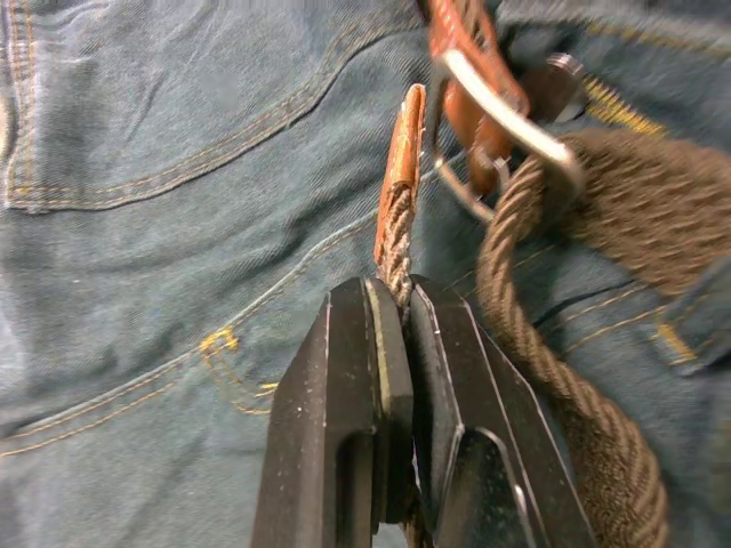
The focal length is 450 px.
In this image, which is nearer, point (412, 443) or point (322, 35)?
point (412, 443)

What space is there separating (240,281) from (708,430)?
0.422 feet

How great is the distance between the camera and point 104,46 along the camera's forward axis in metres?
0.210

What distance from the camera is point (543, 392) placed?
3.45 inches

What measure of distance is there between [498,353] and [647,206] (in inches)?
1.98

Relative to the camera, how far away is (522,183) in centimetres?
9.3

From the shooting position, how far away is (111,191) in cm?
18.7

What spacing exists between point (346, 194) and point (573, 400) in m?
0.085

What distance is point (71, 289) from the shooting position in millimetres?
182

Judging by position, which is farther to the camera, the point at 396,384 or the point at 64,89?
the point at 64,89

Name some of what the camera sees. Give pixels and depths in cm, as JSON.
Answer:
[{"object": "braided belt", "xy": [594, 206], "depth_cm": 9.7}]

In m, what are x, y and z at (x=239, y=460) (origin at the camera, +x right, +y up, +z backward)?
(-0.038, -0.058, -0.137)

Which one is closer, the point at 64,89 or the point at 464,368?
the point at 464,368

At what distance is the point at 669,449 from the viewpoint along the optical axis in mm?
83

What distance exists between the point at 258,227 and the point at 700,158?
0.122 metres

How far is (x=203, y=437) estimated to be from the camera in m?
0.144

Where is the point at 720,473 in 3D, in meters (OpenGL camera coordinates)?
(0.063, -0.036, -0.078)

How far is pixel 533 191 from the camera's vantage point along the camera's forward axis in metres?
0.094
